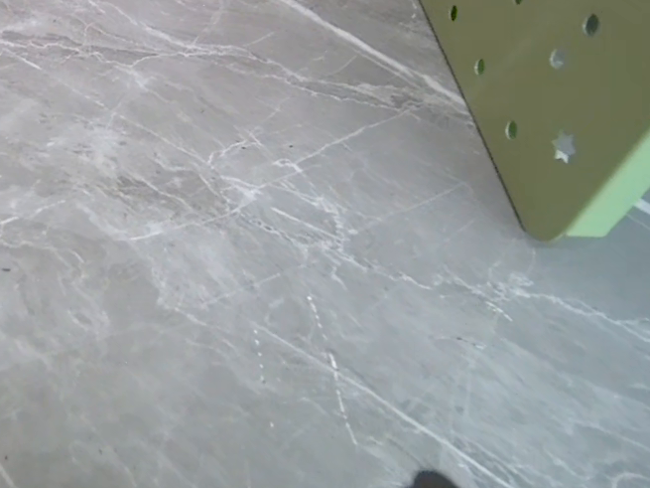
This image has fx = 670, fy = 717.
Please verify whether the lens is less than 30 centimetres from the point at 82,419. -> yes
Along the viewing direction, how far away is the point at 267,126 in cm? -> Around 25.3 centimetres.
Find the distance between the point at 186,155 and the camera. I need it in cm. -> Approximately 23.4 centimetres.
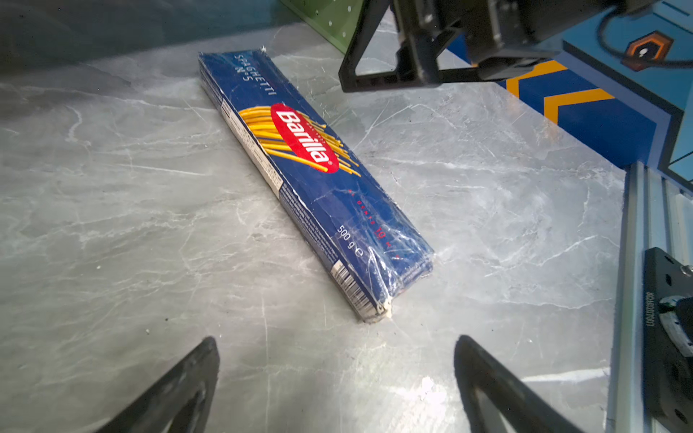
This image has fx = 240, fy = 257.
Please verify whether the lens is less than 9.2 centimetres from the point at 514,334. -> no
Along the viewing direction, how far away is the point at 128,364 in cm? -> Around 13.6 centimetres.
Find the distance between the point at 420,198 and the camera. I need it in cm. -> Approximately 25.1 centimetres.
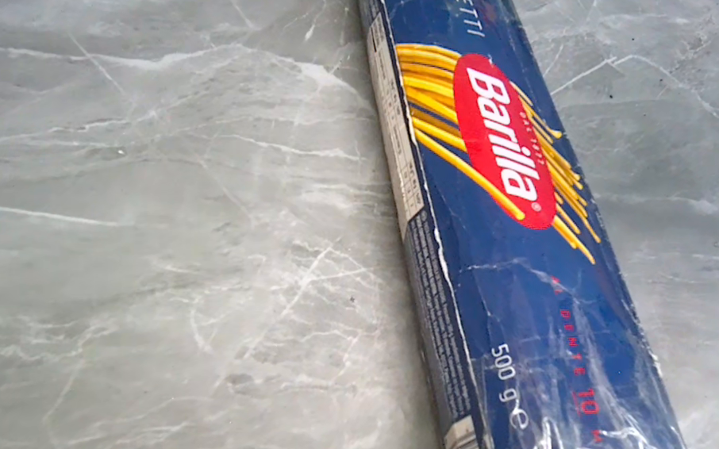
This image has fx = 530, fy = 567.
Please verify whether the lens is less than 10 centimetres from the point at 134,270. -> no
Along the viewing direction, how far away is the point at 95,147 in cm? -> Around 21.8 centimetres.
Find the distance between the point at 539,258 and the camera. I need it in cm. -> Approximately 16.4 centimetres.
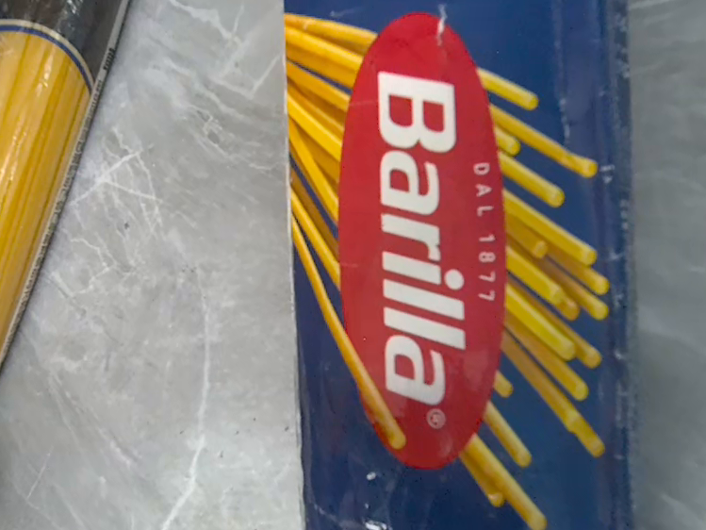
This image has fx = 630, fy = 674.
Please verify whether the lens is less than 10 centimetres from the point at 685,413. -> no
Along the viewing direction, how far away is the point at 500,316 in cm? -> Around 12.4 centimetres.
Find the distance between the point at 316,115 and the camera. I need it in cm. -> Approximately 13.9 centimetres.
